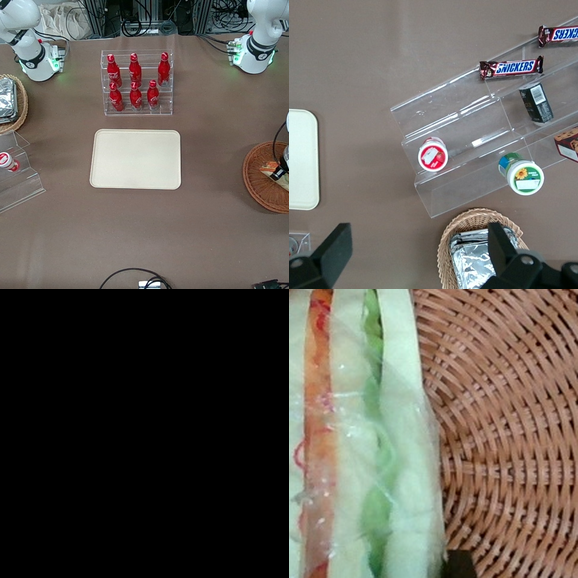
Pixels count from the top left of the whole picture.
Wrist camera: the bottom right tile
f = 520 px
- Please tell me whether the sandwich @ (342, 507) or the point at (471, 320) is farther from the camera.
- the point at (471, 320)
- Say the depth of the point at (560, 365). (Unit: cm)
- about 21.3 cm
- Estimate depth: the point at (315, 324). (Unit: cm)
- about 16.5 cm
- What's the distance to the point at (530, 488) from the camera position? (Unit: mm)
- about 220 mm
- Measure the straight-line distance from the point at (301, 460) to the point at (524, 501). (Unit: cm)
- about 11.2 cm
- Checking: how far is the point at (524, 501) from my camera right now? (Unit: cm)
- about 22.1 cm
